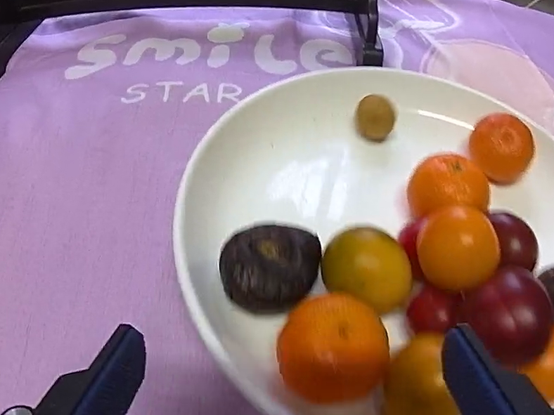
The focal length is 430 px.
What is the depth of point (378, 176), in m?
0.252
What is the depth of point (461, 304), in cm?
15.6
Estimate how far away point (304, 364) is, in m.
0.148
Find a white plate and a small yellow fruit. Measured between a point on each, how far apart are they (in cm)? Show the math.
White plate: pixel (285, 156), depth ≈ 25.1 cm
Small yellow fruit: pixel (375, 115), depth ≈ 25.9 cm
Difference in the image plane ≈ 6.2 cm
Depth difference = 25.9 - 25.1 = 0.8 cm
Straight-line distance = √(difference in the image plane² + depth difference²) = √(6.2² + 0.8²) = 6.3 cm
